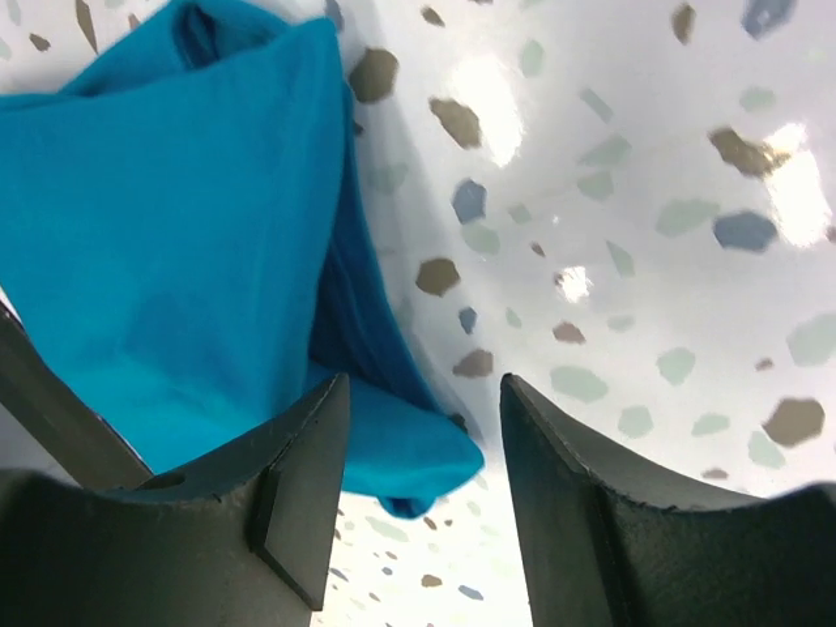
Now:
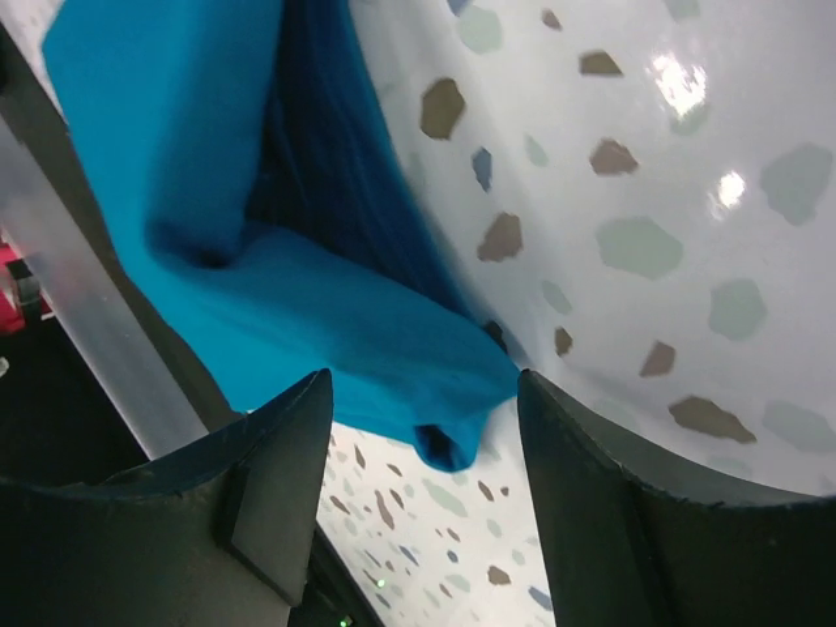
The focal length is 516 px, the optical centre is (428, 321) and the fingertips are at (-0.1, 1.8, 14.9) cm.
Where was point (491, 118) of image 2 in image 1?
[481, 291]
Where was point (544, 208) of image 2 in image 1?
[513, 352]
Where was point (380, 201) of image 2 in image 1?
[368, 326]
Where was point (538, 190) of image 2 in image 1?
[511, 340]
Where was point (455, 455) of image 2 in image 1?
[414, 504]
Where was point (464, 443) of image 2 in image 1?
[424, 495]
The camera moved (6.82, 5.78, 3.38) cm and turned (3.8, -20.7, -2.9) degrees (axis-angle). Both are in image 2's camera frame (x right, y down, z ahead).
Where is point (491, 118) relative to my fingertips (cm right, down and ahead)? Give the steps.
In image 1: (481, 291)
Lens distortion: small
Without the rotation = (481, 291) rotated by (-3.8, 20.7, 2.9) degrees = (686, 332)
Shift in y = 332 − 118 = 214 px
Pixels from centre = 332 − 321 = 11 px
Depth = (focal length × move down − pixels from centre × move ahead) / shift = (516 × 5.78 − 11 × 3.38) / 214 = (2982.48 − 37.18) / 214 = 2945.3 / 214 = 13.8 cm
Right of the camera = (x − centre x) × depth / focal length = (491 − 428) × 13.8 / 516 = 1.7 cm
Down from the camera = (y − centre y) × depth / focal length = (118 − 321) × 13.8 / 516 = -5.4 cm
From the fingertips = (right, down, depth) − fingertips = (1.7, -5.4, 13.8) − (-0.1, 1.8, 14.9) = (1.8, -7.2, -1.1) cm
Would the fingertips close on that exact spot? no
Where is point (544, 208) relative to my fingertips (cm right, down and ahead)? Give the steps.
In image 1: (513, 352)
Lens distortion: small
Without the rotation = (513, 352) rotated by (-3.8, 20.7, 2.9) degrees = (725, 404)
Shift in y = 404 − 208 = 196 px
Pixels from centre = 404 − 321 = 83 px
Depth = (focal length × move down − pixels from centre × move ahead) / shift = (516 × 5.78 − 83 × 3.38) / 196 = (2982.48 − 280.54) / 196 = 2701.94 / 196 = 13.8 cm
Right of the camera = (x − centre x) × depth / focal length = (544 − 428) × 13.8 / 516 = 3.1 cm
Down from the camera = (y − centre y) × depth / focal length = (208 − 321) × 13.8 / 516 = -3.0 cm
From the fingertips = (right, down, depth) − fingertips = (3.1, -3.0, 13.8) − (-0.1, 1.8, 14.9) = (3.2, -4.8, -1.1) cm
Would the fingertips close on that exact spot? no
